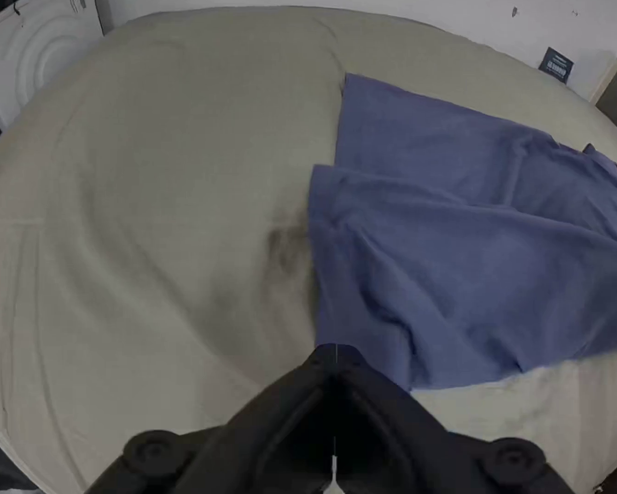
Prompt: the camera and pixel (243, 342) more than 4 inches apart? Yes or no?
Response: Yes.

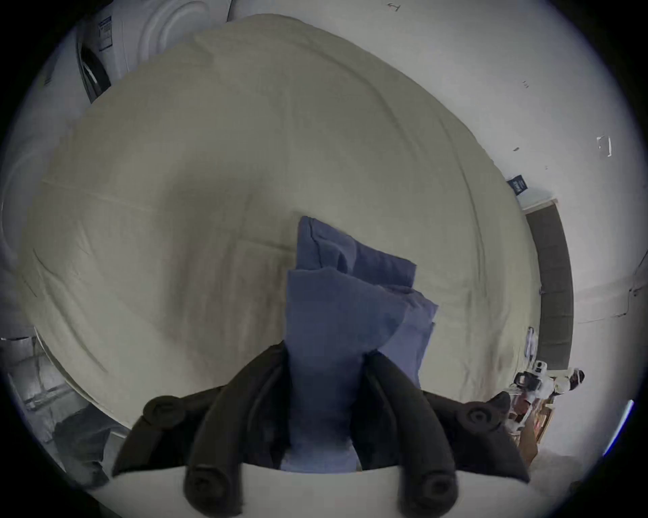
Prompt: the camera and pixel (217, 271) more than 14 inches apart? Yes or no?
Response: No.

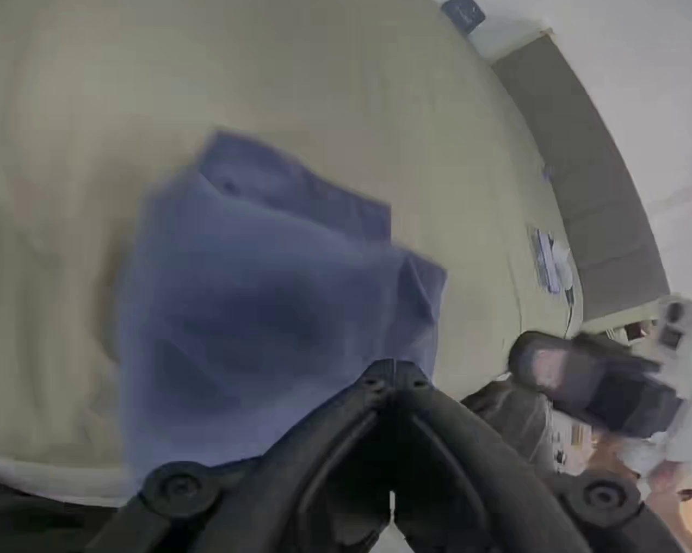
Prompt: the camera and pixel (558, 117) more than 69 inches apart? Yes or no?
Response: No.

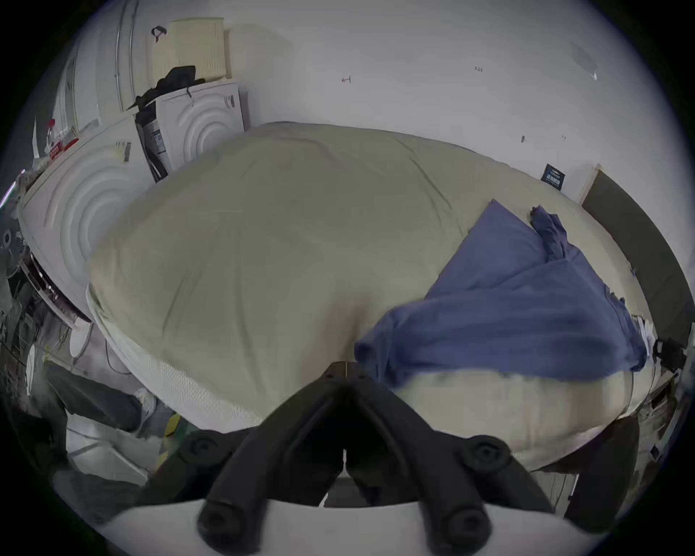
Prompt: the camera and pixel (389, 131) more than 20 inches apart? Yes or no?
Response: Yes.

